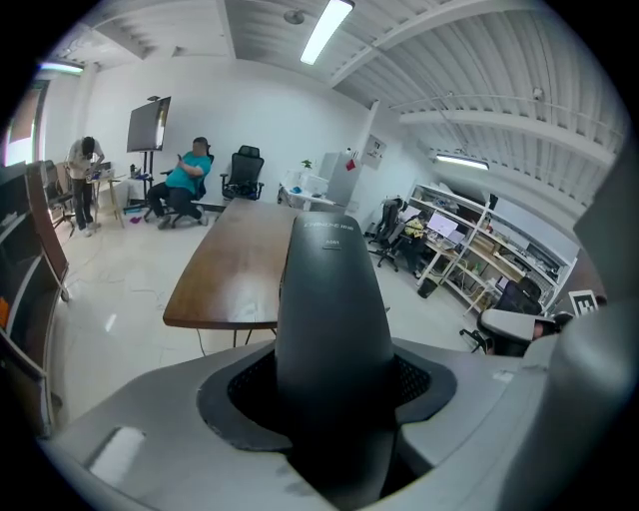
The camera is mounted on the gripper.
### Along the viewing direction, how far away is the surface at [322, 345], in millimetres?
75

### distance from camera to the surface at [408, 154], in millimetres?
2581

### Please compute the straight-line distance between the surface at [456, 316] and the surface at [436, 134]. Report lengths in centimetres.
327.9

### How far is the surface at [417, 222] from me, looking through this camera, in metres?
2.067

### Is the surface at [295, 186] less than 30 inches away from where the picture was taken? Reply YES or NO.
NO.

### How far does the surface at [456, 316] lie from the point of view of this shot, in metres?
1.709

